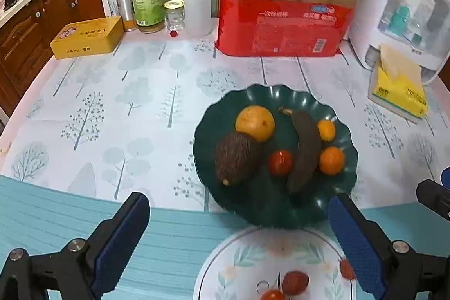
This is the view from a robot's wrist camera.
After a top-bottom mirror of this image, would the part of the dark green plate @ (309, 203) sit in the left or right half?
right
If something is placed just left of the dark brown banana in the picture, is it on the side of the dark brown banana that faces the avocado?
yes
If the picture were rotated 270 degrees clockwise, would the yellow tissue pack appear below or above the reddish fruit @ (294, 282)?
above
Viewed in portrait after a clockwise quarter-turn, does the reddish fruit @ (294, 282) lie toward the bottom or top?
bottom
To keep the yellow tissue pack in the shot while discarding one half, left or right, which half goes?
left
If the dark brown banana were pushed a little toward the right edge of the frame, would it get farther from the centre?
yes
